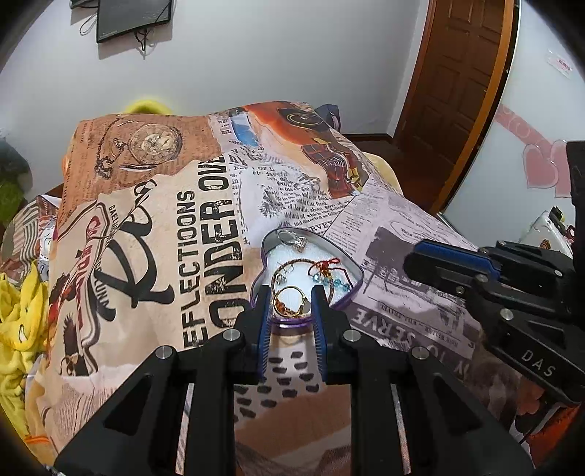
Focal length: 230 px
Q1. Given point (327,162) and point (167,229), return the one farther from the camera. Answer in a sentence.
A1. Point (327,162) is the more distant one.

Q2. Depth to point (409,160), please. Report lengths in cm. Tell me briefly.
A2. About 181.7 cm.

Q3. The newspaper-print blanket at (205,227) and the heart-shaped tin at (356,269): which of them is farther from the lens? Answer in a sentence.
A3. My answer is the newspaper-print blanket.

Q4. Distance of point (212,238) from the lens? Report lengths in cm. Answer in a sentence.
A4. That's 23.8 cm.

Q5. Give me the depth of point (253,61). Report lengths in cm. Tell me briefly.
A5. Maybe 100.7 cm.

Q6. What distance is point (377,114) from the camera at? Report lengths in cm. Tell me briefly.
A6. Depth: 175.3 cm.

